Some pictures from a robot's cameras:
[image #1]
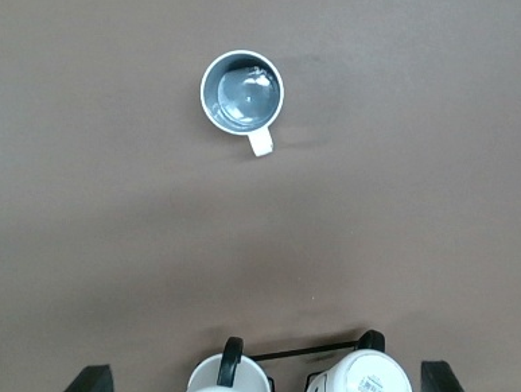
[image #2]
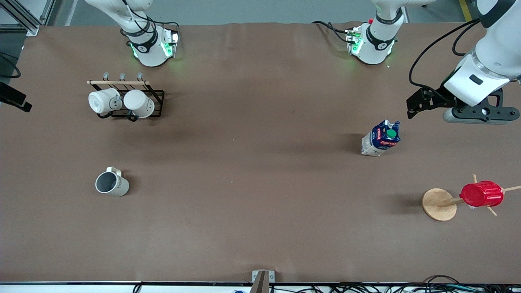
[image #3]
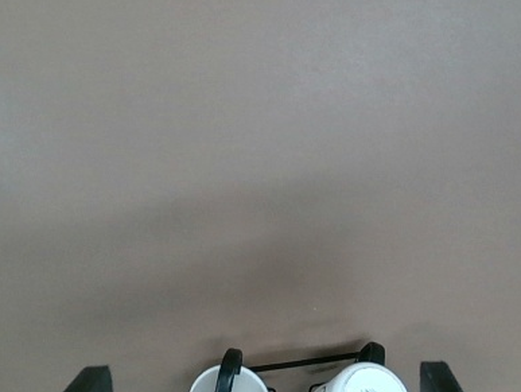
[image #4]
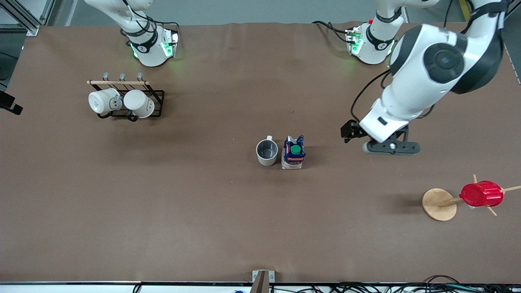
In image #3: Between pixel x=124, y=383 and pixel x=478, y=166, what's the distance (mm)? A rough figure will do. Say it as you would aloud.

five hundred nineteen millimetres

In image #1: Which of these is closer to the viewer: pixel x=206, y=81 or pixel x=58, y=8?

pixel x=206, y=81

